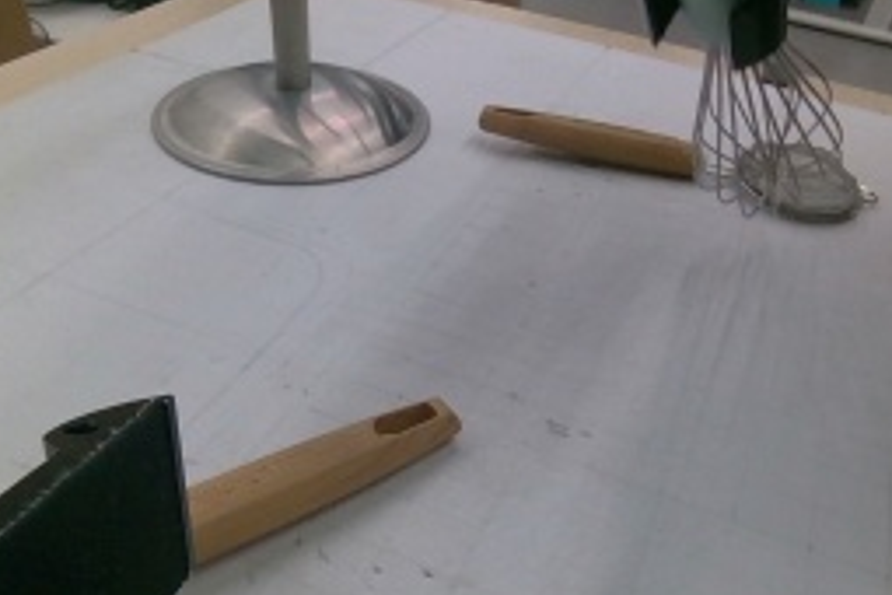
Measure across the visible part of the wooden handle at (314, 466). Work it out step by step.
Actual span ~ 2.1 cm
Endpoints: (304, 444), (334, 507)
Span in pixels = sqrt((334 - 304)**2 + (507 - 444)**2) = 70 px
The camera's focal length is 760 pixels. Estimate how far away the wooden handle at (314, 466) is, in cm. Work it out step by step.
Depth = focal length * actual span / span in pixels = 760 * 2.1 / 70 = 22.8 cm
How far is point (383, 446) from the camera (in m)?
0.23
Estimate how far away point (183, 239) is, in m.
0.33
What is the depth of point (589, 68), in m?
0.52
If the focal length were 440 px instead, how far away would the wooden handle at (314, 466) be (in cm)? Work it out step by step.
Depth = focal length * actual span / span in pixels = 440 * 2.1 / 70 = 13.2 cm
